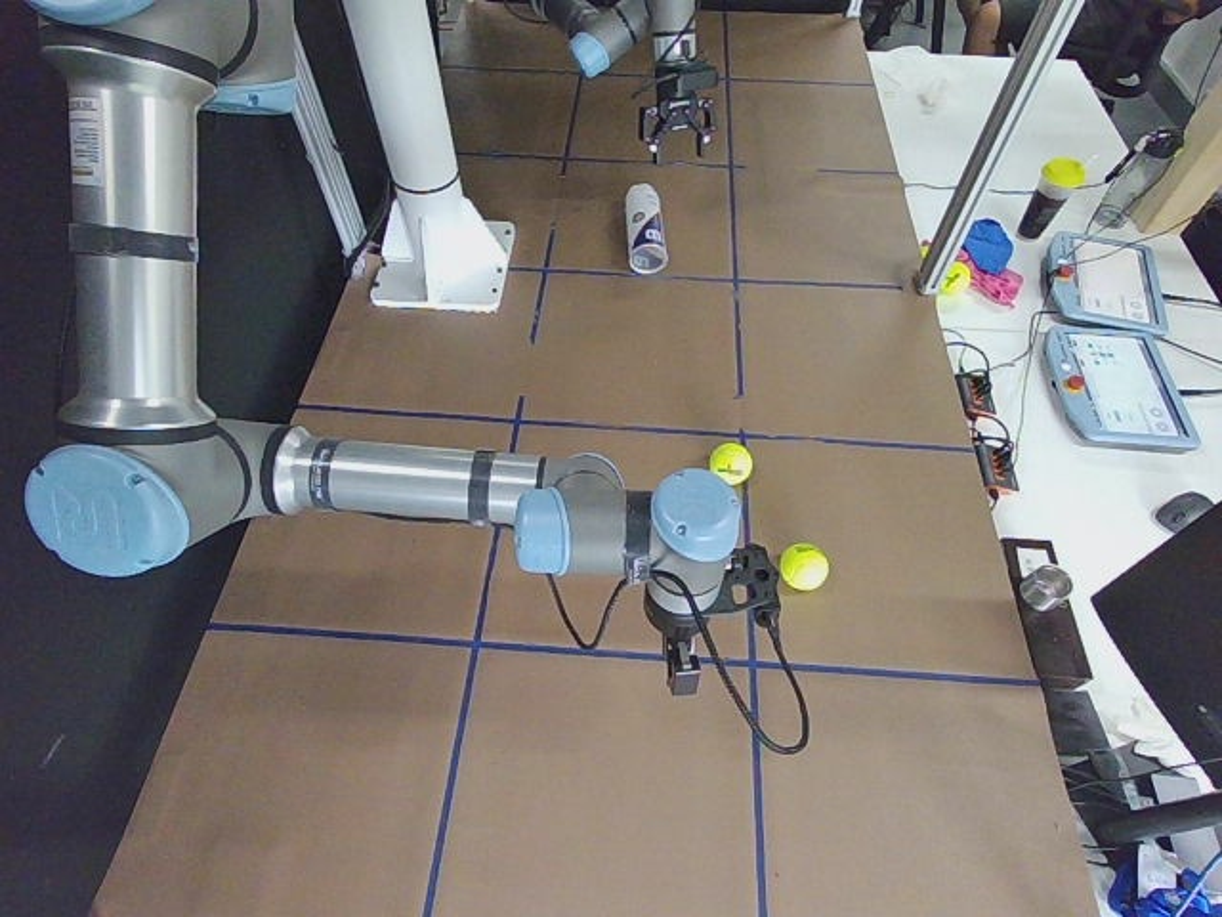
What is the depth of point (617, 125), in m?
1.792
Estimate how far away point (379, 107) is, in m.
1.168
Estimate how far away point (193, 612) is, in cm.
116.4
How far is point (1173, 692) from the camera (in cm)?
90.1
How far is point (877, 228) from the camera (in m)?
1.562
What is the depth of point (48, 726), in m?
0.865
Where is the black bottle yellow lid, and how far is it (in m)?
(1060, 176), 1.559 m
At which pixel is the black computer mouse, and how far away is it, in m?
(1175, 511), 1.255 m
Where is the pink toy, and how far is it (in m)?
(1003, 287), 1.568 m
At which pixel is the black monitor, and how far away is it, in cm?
(1161, 619), 89.6 cm
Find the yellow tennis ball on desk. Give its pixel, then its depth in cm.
(959, 276), 154.6 cm
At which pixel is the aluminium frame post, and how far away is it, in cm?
(991, 155), 117.9 cm
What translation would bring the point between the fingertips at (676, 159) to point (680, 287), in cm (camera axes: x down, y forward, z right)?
22.6, 9.3, 1.7
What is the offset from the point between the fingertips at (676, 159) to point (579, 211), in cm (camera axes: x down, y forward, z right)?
2.3, 22.8, -19.8
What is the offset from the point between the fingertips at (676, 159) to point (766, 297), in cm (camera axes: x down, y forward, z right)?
24.9, 7.8, 19.1
